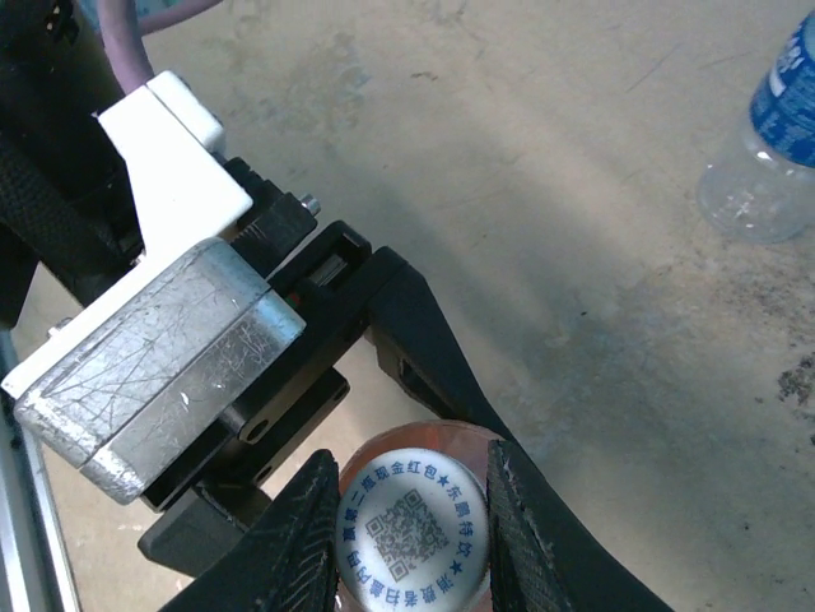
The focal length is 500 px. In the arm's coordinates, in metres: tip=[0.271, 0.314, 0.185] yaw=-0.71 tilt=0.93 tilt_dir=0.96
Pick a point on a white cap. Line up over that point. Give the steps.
White cap: pixel (411, 515)
Going straight down, the gripper lands at: (415, 473)
Gap right in the picture ≈ 0.000 m
Gap up in the picture ≈ -0.008 m
Picture right, in the arm's axes = (cos(yaw), sin(yaw)) = (cos(-0.71), sin(-0.71)) = (0.758, -0.652)
Picture up, in the arm's axes = (-sin(yaw), cos(yaw)) = (0.652, 0.758)
Move = gap right × picture right + gap up × picture up = 0.000 × (0.758, -0.652) + (-0.008) × (0.652, 0.758) = (-0.005, -0.006) m
Target = tip + move = (0.271, 0.314) + (-0.005, -0.006) = (0.266, 0.308) m
Distance to move = √((-0.005)² + (-0.006)²) = 0.008 m
Already lined up (within 0.02 m)? 0.008 < 0.02, so yes
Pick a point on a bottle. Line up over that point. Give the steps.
Bottle: pixel (757, 188)
Going straight down, the gripper lands at: (415, 473)
Gap right in the picture ≈ 0.166 m
Gap up in the picture ≈ 0.157 m
Picture right, in the arm's axes = (cos(yaw), sin(yaw)) = (cos(-0.71), sin(-0.71)) = (0.758, -0.652)
Picture up, in the arm's axes = (-sin(yaw), cos(yaw)) = (0.652, 0.758)
Move = gap right × picture right + gap up × picture up = 0.166 × (0.758, -0.652) + 0.157 × (0.652, 0.758) = (0.228, 0.011) m
Target = tip + move = (0.271, 0.314) + (0.228, 0.011) = (0.499, 0.325) m
Distance to move = √(0.228² + 0.011²) = 0.228 m
Already lined up (within 0.02 m)? 0.228 ≥ 0.02, so no
